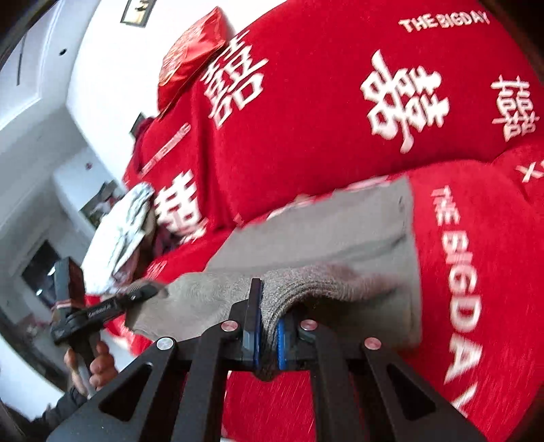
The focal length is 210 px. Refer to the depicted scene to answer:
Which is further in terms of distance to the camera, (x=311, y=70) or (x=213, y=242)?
(x=213, y=242)

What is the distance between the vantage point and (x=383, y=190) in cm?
31.6

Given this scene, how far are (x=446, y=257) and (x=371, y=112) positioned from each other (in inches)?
12.26

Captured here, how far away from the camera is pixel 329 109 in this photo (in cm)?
37.0

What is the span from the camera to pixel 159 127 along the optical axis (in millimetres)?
723

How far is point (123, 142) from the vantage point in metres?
1.207

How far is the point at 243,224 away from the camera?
2.359ft

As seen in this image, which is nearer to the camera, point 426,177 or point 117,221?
point 426,177

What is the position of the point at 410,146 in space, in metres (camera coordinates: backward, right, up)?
(-0.323, 0.291, 0.174)

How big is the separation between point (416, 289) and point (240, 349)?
182 millimetres

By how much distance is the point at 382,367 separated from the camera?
0.051 metres

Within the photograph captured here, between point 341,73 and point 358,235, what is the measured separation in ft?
1.115

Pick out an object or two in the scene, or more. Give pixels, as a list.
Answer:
- red cushion (190, 57)
- white wall (102, 68)

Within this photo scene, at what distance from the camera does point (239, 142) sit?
0.533 meters

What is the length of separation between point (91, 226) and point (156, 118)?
2.861m

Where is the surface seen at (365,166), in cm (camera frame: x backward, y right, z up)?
(-40.5, 21.6, 14.4)

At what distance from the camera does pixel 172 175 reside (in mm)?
794

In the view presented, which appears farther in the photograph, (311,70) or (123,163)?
(123,163)
